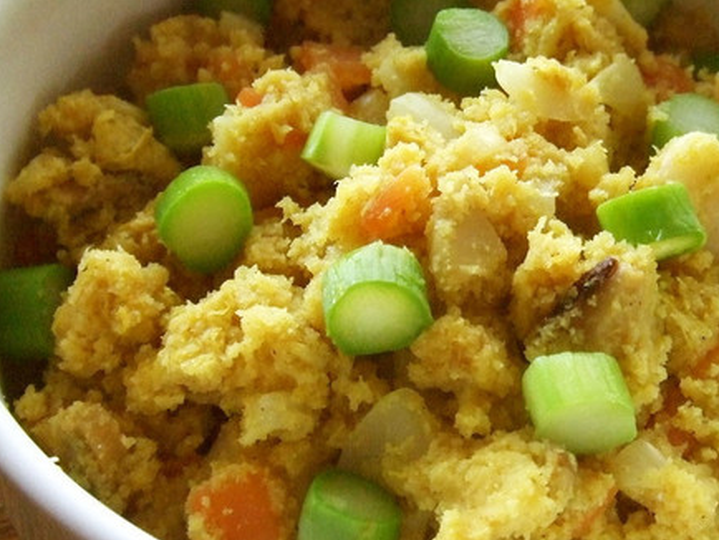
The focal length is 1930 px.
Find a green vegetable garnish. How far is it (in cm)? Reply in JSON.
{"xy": [375, 300], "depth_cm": 21.0}
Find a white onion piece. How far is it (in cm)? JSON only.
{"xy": [388, 434], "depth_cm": 21.1}
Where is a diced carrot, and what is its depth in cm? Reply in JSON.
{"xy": [242, 514], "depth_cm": 20.7}
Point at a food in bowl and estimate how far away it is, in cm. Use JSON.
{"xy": [459, 284], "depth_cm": 21.5}
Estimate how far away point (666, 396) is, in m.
0.217
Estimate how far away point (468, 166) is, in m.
0.223
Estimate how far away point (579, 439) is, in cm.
20.6
